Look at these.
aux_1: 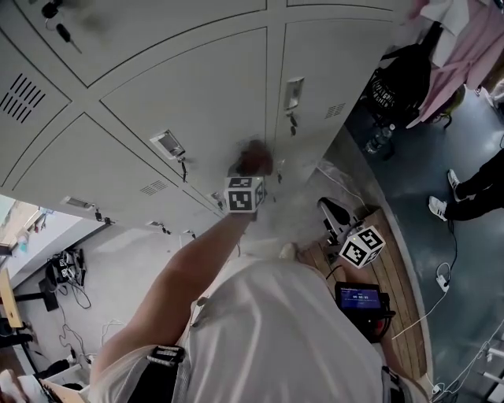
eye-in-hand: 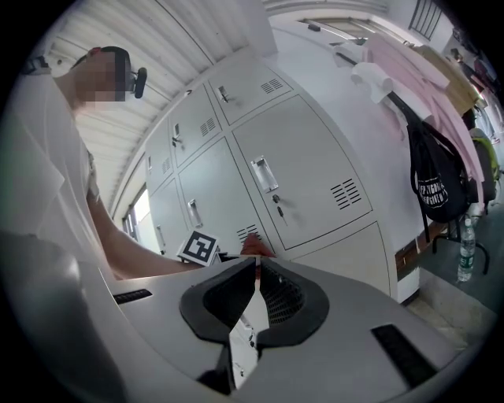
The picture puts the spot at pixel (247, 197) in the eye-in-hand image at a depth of 35 cm.
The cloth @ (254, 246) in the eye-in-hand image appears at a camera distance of 29 cm.
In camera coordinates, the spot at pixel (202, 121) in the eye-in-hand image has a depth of 44 cm.
